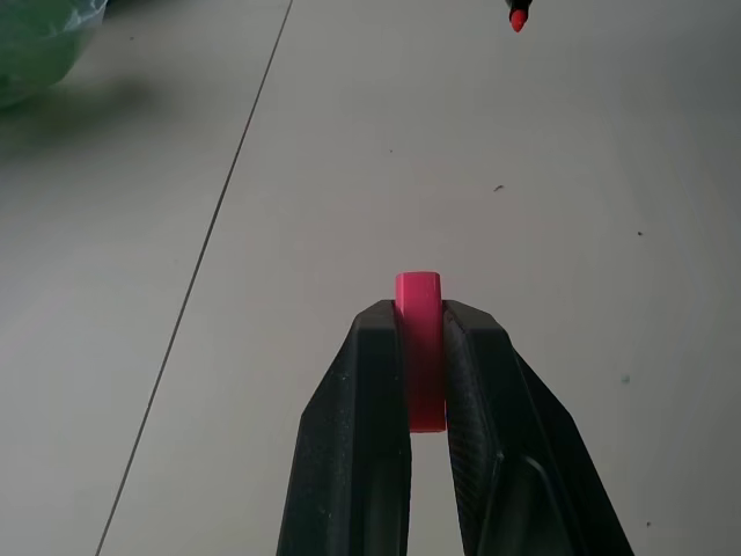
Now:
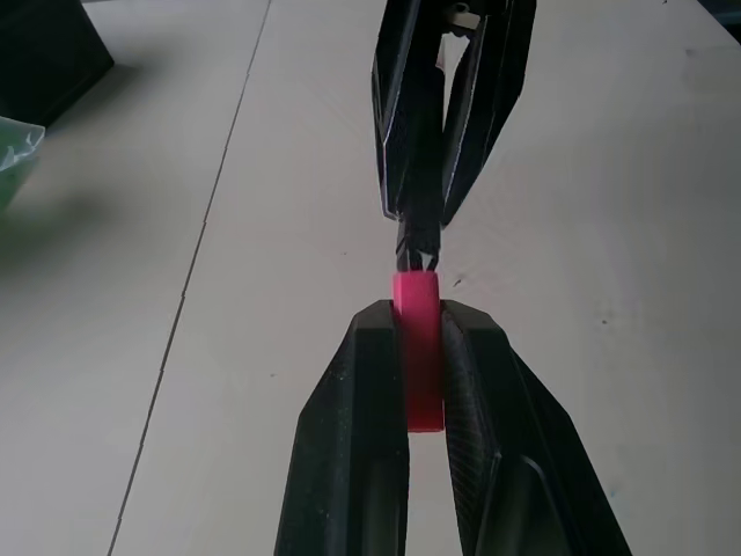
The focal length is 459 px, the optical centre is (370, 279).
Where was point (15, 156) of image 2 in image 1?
[79, 18]
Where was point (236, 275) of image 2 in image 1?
[281, 156]
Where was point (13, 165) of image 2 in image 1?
[75, 27]
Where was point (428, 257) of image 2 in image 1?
moved
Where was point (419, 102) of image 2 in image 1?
moved
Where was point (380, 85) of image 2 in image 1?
moved
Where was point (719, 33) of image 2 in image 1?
out of view
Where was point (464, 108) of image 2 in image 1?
moved
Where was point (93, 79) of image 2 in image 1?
out of view
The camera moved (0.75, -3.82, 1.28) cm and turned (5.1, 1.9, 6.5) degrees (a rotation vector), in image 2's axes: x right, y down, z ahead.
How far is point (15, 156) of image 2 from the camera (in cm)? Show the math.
Match in image 1: (79, 18)
Lens distortion: small
Without the rotation = (79, 18) rotated by (-5.1, -1.9, -6.5) degrees = (45, 98)
Disparity in y = 98 - 156 = -58 px
Pixels from centre = 98 - 279 = -181 px
Depth = (focal length · move down - pixels from centre · move ahead) / disparity = (459 · (-3.82) - (-181) · 1.28) / (-58) = (-1753.38 - (-231.68)) / (-58) = -1521.7 / (-58) = 26.2 cm
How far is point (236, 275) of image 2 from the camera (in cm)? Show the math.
Match in image 1: (281, 156)
Lens distortion: small
Without the rotation = (281, 156) rotated by (-5.1, -1.9, -6.5) degrees = (256, 210)
Disparity in y = 210 - 275 = -65 px
Pixels from centre = 210 - 279 = -69 px
Depth = (focal length · move down - pixels from centre · move ahead) / disparity = (459 · (-3.82) - (-69) · 1.28) / (-65) = (-1753.38 - (-88.32)) / (-65) = -1665.06 / (-65) = 25.6 cm
